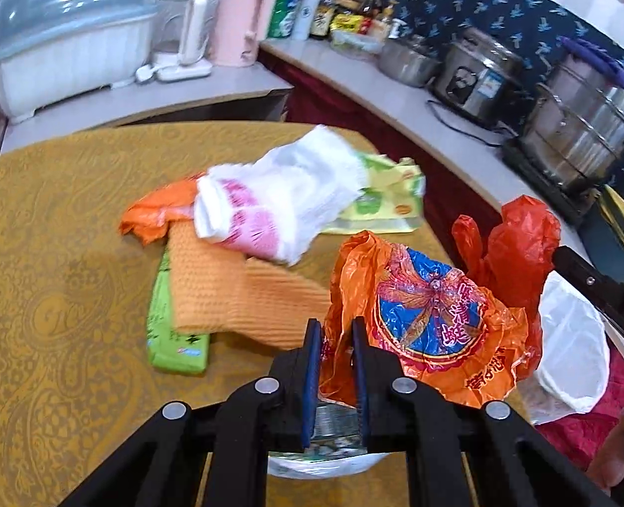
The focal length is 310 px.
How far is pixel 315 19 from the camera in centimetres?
81.4

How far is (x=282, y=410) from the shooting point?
0.233 feet

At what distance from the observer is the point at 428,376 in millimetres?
116

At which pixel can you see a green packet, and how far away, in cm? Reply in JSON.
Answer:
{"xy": [172, 336], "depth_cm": 21.1}

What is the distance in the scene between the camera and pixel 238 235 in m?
0.239

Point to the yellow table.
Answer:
[51, 302]

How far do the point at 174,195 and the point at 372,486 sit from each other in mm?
306

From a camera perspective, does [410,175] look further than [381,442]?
Yes

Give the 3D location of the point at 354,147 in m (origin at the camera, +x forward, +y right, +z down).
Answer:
(0.497, 0.071, -0.181)

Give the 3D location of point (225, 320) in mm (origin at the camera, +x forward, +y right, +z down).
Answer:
(224, -67, 51)

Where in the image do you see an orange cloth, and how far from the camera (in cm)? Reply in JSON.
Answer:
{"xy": [235, 293], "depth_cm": 23.8}

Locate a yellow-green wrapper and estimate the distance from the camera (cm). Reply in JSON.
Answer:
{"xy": [384, 198], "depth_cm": 37.3}

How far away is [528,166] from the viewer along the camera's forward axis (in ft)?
1.833

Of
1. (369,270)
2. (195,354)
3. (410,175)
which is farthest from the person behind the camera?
(410,175)

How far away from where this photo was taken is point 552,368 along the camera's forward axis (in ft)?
1.371

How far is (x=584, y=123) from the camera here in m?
0.408

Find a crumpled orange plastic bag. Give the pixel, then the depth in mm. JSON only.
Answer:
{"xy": [434, 317], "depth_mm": 130}

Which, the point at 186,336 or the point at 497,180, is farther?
the point at 497,180

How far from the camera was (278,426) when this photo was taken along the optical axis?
6.7cm

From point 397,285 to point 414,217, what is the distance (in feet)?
0.849

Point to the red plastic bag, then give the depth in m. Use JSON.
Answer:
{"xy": [508, 243], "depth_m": 0.157}

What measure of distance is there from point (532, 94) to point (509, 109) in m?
0.114

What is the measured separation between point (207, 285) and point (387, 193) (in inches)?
8.69
